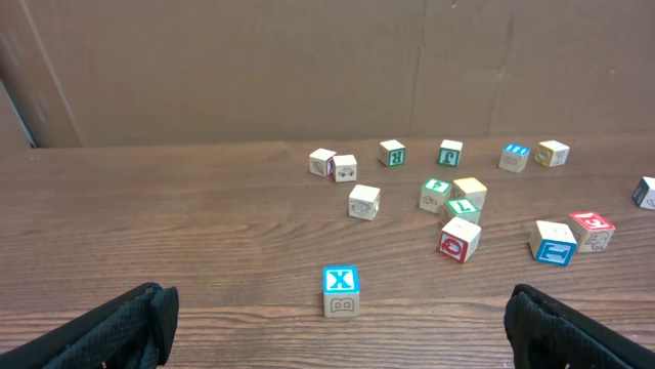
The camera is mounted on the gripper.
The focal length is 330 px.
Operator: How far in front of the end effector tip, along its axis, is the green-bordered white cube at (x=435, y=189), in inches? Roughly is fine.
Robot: Approx. 11 in.
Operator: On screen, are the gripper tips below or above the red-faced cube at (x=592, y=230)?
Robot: The gripper tips appear below the red-faced cube at (x=592, y=230) in the shot.
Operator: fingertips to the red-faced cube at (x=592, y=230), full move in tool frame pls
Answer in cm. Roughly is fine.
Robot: Go 26 cm right, 11 cm down and 21 cm forward.
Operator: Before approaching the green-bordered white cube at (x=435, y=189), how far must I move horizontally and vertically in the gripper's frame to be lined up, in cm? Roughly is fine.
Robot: Shift 13 cm right and 11 cm down.
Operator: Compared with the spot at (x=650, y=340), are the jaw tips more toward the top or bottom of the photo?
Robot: The jaw tips are nearer the top of the photo than the spot at (x=650, y=340).
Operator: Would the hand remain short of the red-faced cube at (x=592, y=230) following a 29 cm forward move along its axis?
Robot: No
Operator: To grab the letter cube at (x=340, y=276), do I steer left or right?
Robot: My answer: right.
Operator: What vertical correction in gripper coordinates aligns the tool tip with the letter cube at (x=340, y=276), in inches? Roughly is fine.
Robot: The up/down offset of the letter cube at (x=340, y=276) from the tool axis, in the gripper frame, is 5 in down.
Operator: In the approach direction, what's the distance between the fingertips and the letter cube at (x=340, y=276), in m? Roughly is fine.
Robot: Still 0.15 m.
